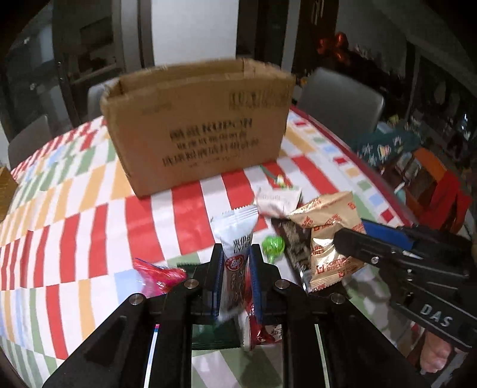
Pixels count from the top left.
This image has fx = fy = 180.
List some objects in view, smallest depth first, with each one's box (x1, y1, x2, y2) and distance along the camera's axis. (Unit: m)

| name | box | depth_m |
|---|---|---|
| red snack packet | [243, 267, 282, 351] | 0.135 |
| red snack packet | [132, 258, 187, 298] | 0.149 |
| cardboard box | [100, 59, 295, 197] | 0.178 |
| green lollipop | [262, 236, 285, 264] | 0.190 |
| black snack packet | [271, 218, 312, 292] | 0.199 |
| gray chair | [297, 68, 384, 145] | 0.568 |

